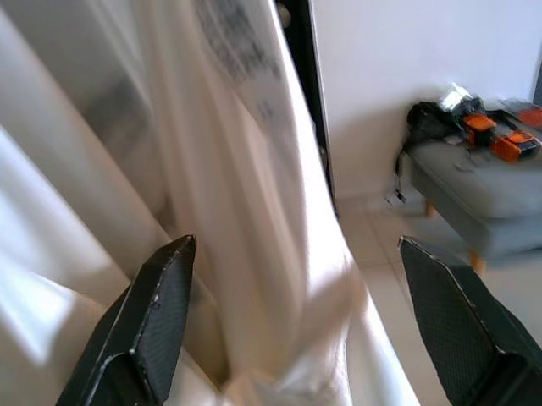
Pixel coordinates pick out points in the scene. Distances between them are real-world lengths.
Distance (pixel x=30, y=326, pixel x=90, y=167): 4.1 centimetres
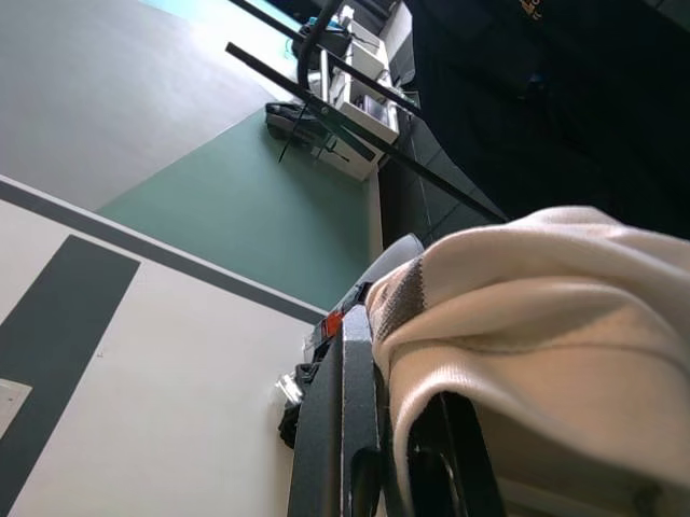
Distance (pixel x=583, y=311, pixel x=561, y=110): 58.1 centimetres
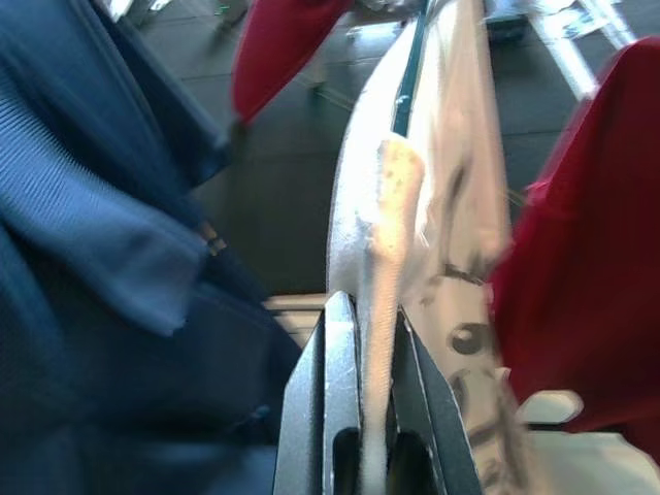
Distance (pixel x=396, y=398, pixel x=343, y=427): 1.1 centimetres
